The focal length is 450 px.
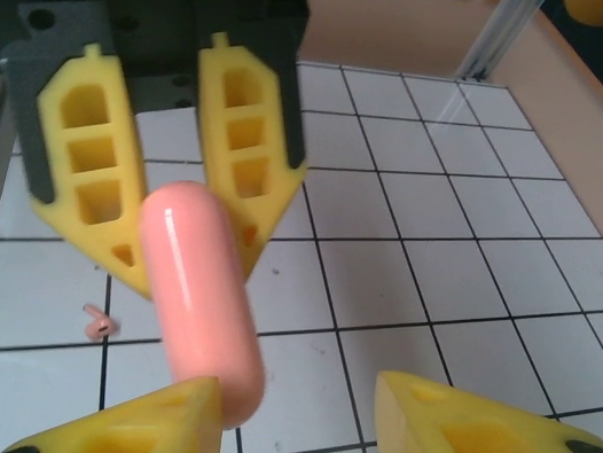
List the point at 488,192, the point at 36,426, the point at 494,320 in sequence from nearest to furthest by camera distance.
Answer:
the point at 36,426 < the point at 494,320 < the point at 488,192

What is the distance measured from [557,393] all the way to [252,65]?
0.466 m

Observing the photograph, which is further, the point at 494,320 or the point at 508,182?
the point at 508,182

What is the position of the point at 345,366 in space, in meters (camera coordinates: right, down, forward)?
(0.039, 0.124, 0.402)

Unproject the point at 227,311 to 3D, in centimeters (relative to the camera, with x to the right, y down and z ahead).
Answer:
(-1.6, 1.9, 9.8)

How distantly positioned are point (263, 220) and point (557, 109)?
0.693m

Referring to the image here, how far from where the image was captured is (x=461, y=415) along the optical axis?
70 mm

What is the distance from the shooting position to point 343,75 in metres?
0.662

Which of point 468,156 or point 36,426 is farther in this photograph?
point 468,156

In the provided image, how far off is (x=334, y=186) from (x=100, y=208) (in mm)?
422

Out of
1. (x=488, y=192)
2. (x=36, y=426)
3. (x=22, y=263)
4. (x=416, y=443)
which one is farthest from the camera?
(x=488, y=192)

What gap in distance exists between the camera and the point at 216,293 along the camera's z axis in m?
0.098

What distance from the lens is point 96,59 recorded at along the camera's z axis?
108 millimetres

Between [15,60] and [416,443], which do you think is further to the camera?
[15,60]

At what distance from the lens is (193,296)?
97mm

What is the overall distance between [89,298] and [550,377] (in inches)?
17.40

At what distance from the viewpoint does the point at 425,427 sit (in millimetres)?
67

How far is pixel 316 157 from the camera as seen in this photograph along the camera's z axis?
54.7 centimetres

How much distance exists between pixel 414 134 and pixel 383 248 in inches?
8.25

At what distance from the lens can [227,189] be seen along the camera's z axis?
119 millimetres

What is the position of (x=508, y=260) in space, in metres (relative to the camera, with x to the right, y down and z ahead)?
(0.241, 0.040, 0.532)

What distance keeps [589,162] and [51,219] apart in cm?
69.2

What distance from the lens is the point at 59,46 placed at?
10.6cm
